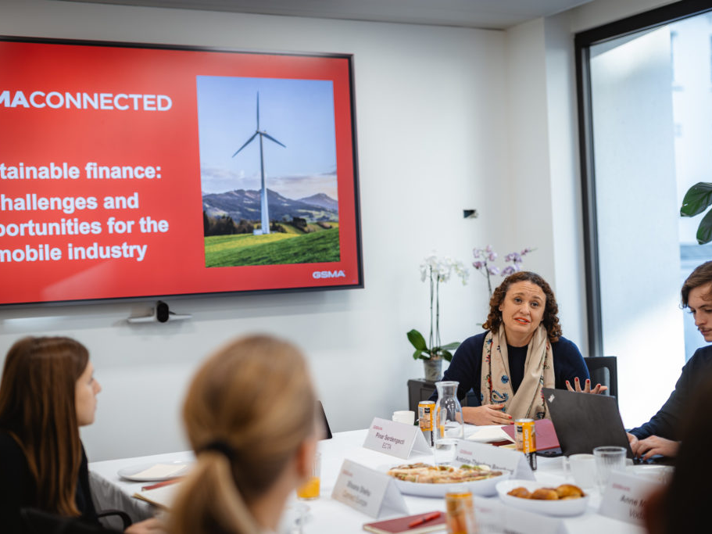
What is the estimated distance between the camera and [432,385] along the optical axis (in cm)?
434

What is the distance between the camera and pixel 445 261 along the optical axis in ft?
15.2

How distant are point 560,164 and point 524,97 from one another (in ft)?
1.69

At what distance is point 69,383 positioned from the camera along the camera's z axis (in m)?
1.88

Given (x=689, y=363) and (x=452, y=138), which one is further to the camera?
(x=452, y=138)

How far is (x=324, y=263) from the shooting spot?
14.5 ft

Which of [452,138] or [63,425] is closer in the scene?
[63,425]

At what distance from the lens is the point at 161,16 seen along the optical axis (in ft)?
13.9

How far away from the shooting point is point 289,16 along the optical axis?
14.8 feet

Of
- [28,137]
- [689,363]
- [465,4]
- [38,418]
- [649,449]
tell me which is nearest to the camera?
[38,418]

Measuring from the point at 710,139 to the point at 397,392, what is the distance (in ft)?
7.54

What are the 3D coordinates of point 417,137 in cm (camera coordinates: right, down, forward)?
(39, -82, 483)

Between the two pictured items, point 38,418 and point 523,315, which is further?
point 523,315

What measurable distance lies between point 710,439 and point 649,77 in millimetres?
4262

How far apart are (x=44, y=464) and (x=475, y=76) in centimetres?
396

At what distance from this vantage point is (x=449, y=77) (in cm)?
494

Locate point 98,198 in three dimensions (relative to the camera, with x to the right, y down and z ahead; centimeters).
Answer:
(-134, -36, 396)

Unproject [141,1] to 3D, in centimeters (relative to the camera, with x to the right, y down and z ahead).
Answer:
(-116, -144, 412)

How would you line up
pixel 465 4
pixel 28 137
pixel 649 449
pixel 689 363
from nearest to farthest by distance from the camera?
pixel 649 449 → pixel 689 363 → pixel 28 137 → pixel 465 4

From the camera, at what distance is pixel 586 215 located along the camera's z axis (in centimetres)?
490

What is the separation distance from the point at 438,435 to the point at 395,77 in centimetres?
277

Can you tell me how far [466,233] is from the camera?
16.3ft

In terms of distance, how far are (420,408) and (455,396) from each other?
148 mm
